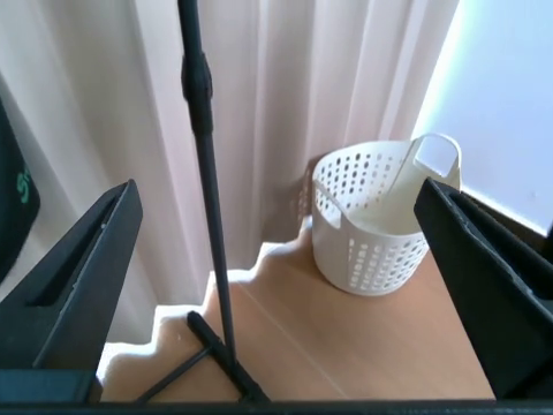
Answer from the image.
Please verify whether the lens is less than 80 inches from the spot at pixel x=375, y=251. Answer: yes
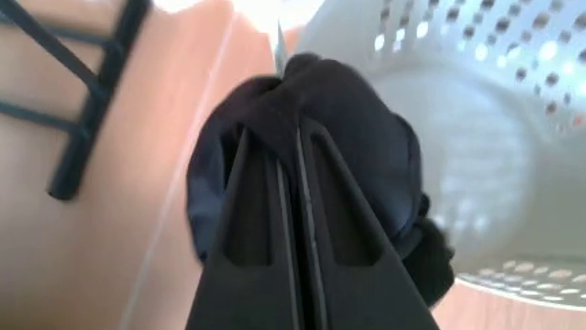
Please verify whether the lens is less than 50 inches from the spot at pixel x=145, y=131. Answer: yes
